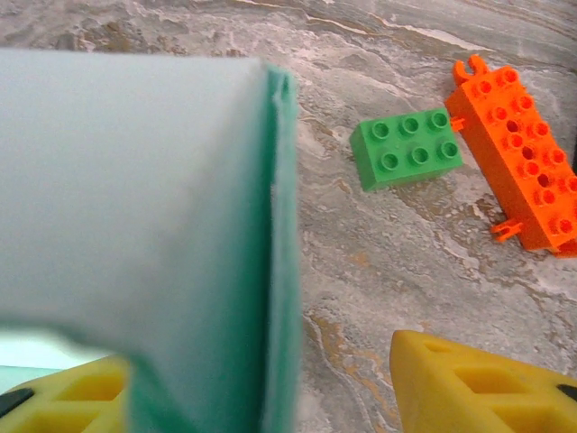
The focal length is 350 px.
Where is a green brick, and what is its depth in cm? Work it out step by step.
Location: (410, 149)
Edge pixels: (355, 159), (454, 135)
Size in the image = √((454 − 355)² + (159 − 135)²) = 102 px
True size ≈ 5.1 cm
Distance = focal length × true size / size in the image = 350 × 5.1 / 102 = 17.5 cm
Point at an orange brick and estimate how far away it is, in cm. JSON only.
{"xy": [518, 153], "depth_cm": 18.0}
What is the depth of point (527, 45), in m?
0.220
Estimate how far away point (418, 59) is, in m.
0.208
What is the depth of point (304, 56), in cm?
19.9
